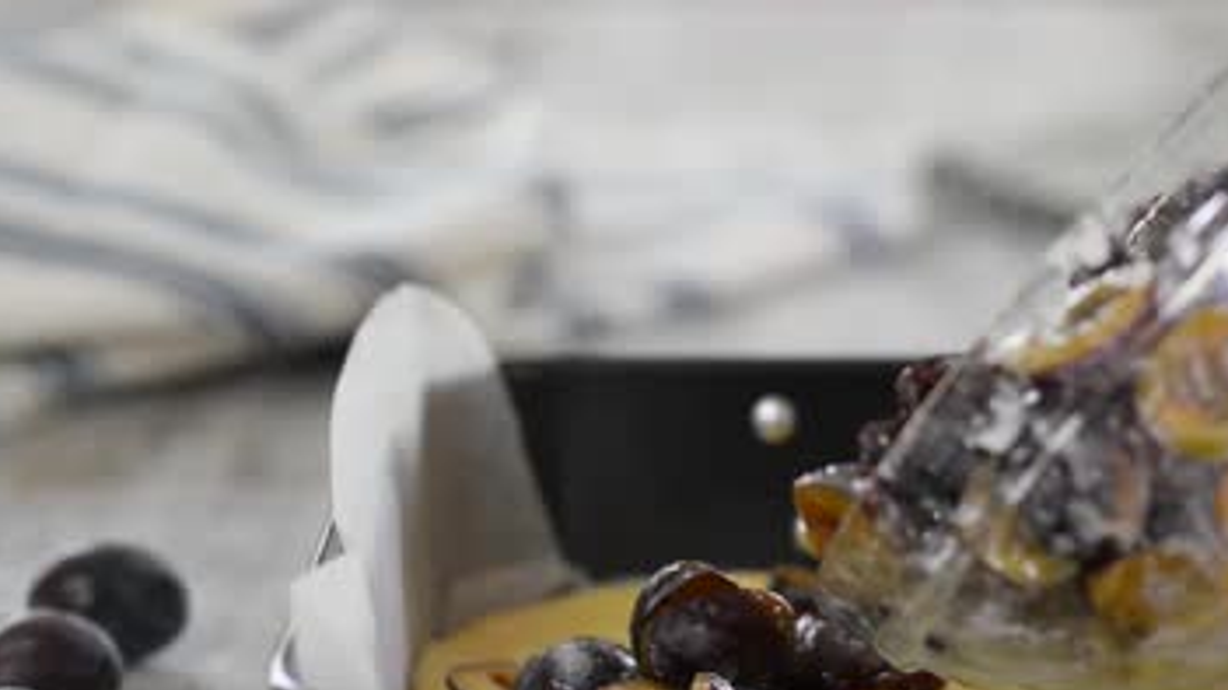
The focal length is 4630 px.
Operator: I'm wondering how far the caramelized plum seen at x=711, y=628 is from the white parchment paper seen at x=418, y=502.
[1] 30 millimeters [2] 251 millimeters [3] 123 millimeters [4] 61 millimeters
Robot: 3
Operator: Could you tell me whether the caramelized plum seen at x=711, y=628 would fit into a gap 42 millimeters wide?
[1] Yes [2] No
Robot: 1
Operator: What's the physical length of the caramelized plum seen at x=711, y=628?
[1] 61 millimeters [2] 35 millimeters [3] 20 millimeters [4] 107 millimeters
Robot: 2
